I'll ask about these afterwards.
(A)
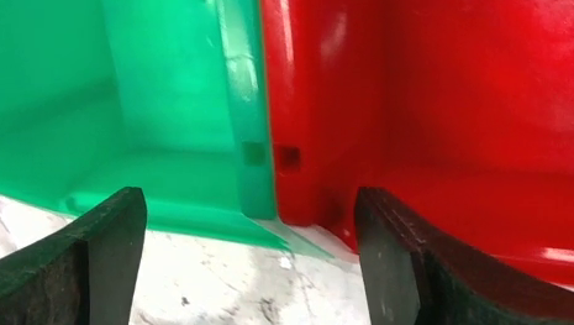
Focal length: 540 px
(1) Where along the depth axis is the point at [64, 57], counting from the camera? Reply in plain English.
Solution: 20.5 cm from the camera.
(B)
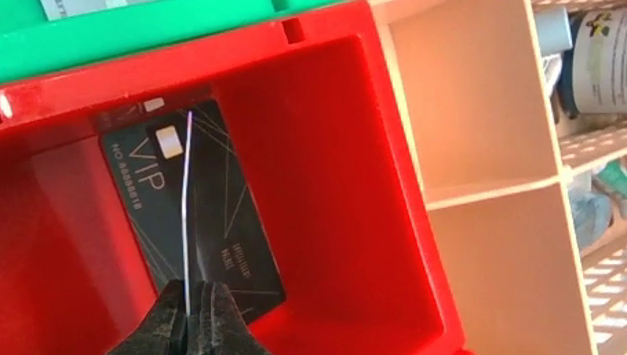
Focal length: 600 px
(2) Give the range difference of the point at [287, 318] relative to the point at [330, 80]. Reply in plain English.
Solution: About 4.1 cm further away.
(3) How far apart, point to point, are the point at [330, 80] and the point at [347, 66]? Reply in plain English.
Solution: About 0.9 cm, straight-line.
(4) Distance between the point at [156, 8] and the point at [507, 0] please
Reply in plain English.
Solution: It's about 14.7 cm.
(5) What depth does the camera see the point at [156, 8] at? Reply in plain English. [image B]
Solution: 14.6 cm or so.
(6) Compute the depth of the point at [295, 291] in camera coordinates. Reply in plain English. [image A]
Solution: 24.3 cm from the camera.
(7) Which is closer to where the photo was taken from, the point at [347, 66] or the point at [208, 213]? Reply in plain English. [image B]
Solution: The closer one is the point at [347, 66].
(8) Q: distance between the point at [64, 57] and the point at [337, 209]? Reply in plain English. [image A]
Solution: Close to 12.8 cm.
